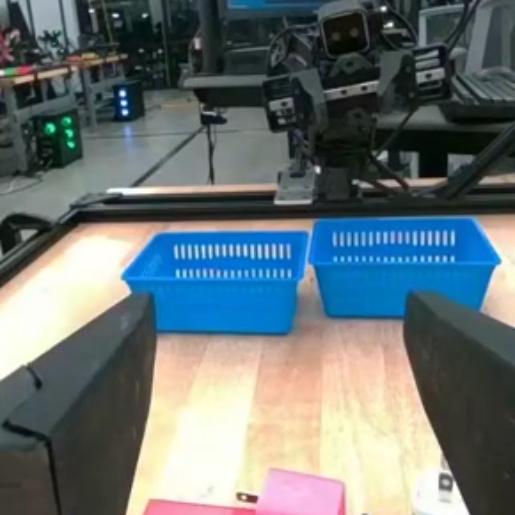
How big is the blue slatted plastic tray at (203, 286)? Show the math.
Actual span ≈ 13.9 cm
Edges: (128, 282), (297, 282)
Apparent span = 297 - 128 = 169 px
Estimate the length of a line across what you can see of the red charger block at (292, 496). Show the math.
Actual span ≈ 4.2 cm
Edges: (260, 496), (343, 496)
Apparent span = 343 - 260 = 83 px
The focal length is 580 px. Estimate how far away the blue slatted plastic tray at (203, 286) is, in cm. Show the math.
Distance = focal length · actual span / apparent span = 580 · 13.9 / 169 = 47.7 cm
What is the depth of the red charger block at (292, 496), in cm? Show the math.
Distance = focal length · actual span / apparent span = 580 · 4.2 / 83 = 29.3 cm
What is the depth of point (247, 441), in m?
0.36
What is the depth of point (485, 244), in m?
0.49
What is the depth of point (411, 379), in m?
0.41
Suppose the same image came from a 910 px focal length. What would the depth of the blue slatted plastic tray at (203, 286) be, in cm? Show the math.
Distance = focal length · actual span / apparent span = 910 · 13.9 / 169 = 74.8 cm
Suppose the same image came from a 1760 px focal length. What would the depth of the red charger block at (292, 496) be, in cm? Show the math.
Distance = focal length · actual span / apparent span = 1760 · 4.2 / 83 = 89.1 cm
